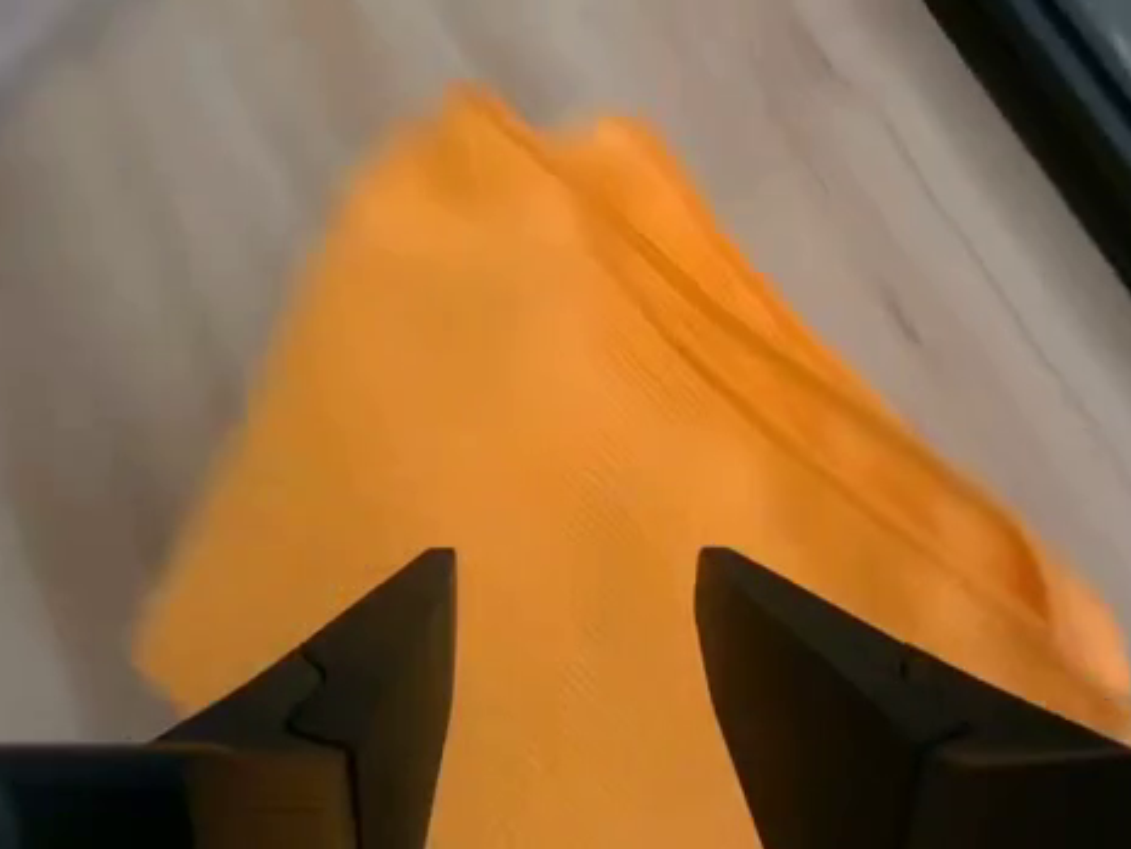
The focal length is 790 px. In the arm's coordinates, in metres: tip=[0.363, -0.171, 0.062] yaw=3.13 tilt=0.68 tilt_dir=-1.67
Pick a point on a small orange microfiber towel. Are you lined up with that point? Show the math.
Small orange microfiber towel: pixel (555, 402)
Spot straight below the gripper: (542, 625)
Offset right in the image ~ 0.002 m
Offset up in the image ~ 0.050 m
Image right, in the arm's axes = (cos(yaw), sin(yaw)) = (cos(3.13), sin(3.13)) = (-1.000, 0.012)
Image up, in the arm's axes = (-sin(yaw), cos(yaw)) = (-0.012, -1.000)
Move = offset right * image right + offset up * image up = 0.002 * (-1.000, 0.012) + 0.050 * (-0.012, -1.000) = (-0.003, -0.050) m
New position = tip + move = (0.363, -0.171) + (-0.003, -0.050) = (0.360, -0.221) m
Length of the move = sqrt((-0.003)**2 + (-0.050)**2) = 0.050 m
Lined up (within 0.02 m)? 0.050 >= 0.02, so no
